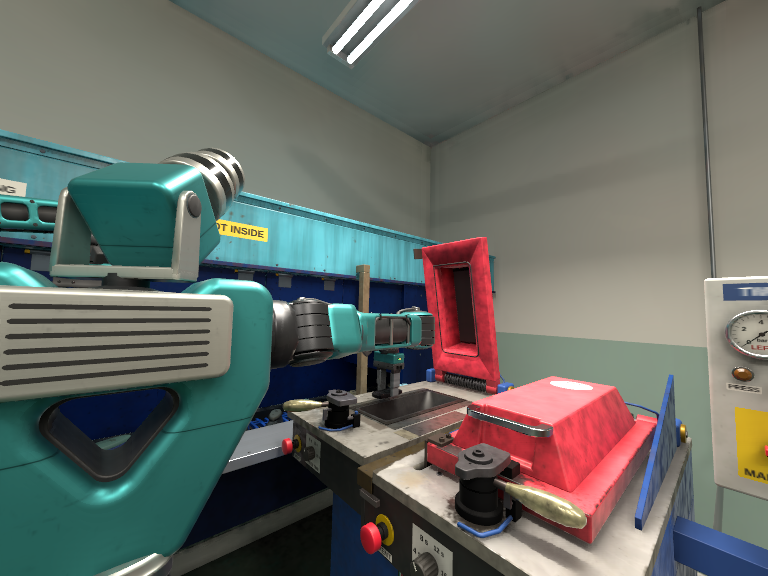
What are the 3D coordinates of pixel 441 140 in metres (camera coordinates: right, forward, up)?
(0.494, 2.614, 1.268)

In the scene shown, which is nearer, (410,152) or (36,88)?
(36,88)

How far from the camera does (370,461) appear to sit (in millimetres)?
642

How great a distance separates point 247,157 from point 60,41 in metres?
0.76

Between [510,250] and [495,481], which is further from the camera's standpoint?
[510,250]

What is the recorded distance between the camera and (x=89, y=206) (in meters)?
0.33

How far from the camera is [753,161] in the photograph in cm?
131.3

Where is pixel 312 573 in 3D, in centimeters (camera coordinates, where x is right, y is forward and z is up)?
(-33.4, 142.2, -133.5)

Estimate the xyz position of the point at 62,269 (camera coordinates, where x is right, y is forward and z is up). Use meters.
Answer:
(-0.341, 0.322, 0.020)

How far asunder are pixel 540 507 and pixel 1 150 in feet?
4.25

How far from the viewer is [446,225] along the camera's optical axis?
2.54 metres

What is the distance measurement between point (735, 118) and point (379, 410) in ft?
6.56

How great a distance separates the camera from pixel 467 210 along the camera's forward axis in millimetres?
2395

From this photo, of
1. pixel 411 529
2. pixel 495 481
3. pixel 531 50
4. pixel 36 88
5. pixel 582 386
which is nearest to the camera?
pixel 495 481

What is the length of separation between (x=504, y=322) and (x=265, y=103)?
6.673 ft

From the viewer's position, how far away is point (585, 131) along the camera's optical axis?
71.13 inches

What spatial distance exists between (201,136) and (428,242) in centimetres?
128.6

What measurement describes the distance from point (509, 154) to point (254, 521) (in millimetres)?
2757

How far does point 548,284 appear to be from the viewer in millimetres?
1908

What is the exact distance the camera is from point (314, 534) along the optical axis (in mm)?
1667

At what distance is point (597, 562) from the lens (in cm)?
37.9

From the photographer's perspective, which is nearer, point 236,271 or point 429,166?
point 236,271

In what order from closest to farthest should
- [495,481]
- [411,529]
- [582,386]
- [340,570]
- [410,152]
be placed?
[495,481] → [411,529] → [582,386] → [340,570] → [410,152]
